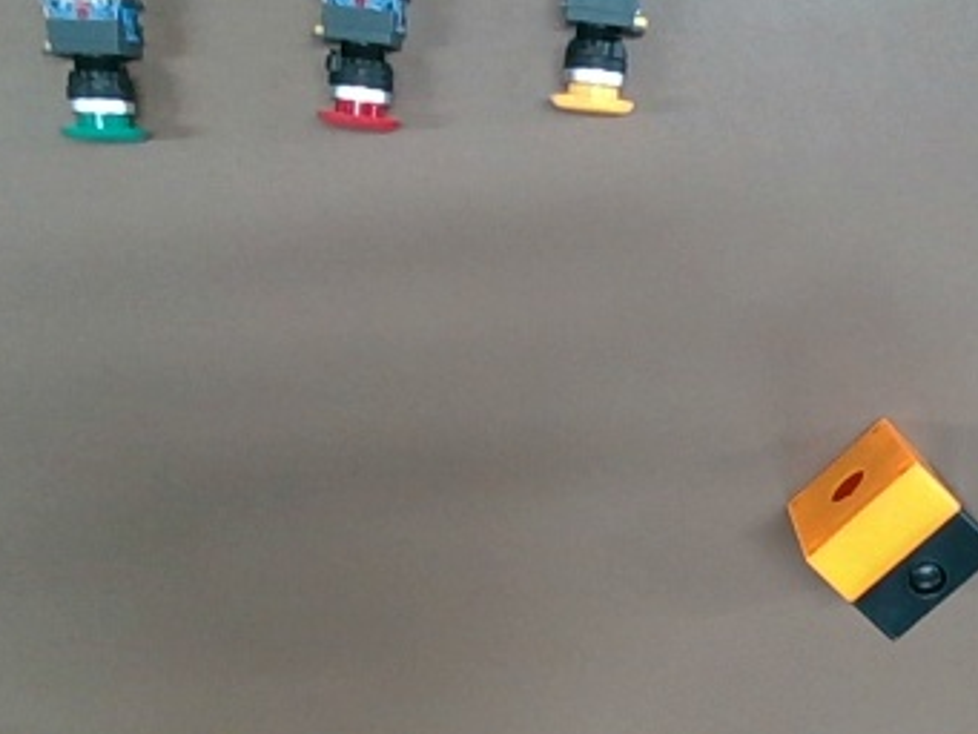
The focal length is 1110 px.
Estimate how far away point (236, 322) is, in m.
0.58
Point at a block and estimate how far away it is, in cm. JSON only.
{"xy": [887, 534], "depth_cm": 53.3}
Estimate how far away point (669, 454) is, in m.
0.60
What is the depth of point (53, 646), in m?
0.64
